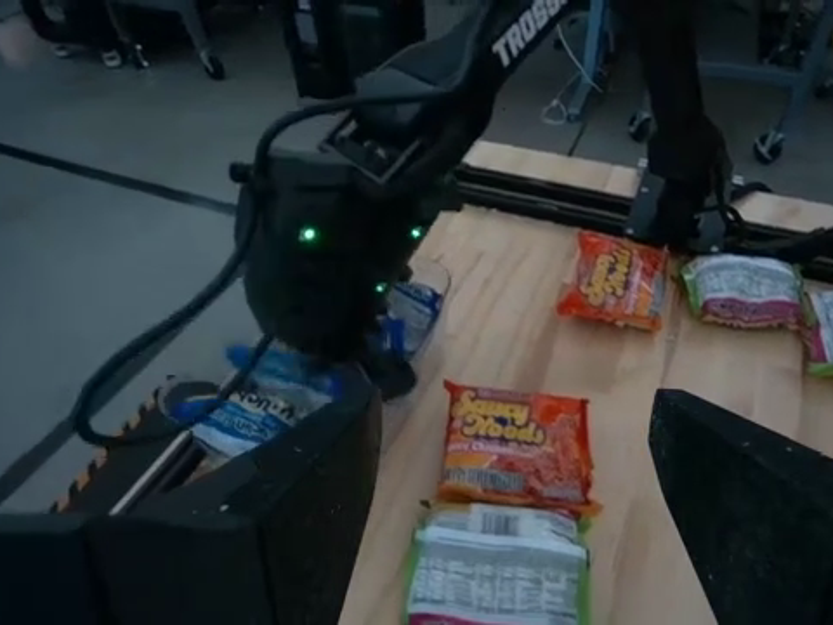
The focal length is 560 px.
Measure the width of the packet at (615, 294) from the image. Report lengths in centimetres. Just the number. 10.5
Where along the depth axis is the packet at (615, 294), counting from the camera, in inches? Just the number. 25.5
